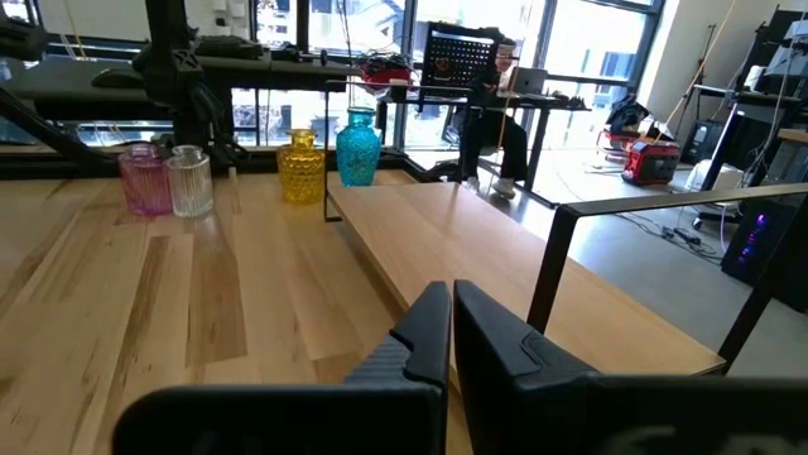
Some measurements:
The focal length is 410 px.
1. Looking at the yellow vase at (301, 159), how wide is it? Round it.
about 7 cm
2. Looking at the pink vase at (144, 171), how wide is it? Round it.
about 5 cm
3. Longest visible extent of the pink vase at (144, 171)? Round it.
about 9 cm
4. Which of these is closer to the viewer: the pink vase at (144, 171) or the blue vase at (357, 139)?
the pink vase
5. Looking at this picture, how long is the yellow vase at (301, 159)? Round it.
about 11 cm
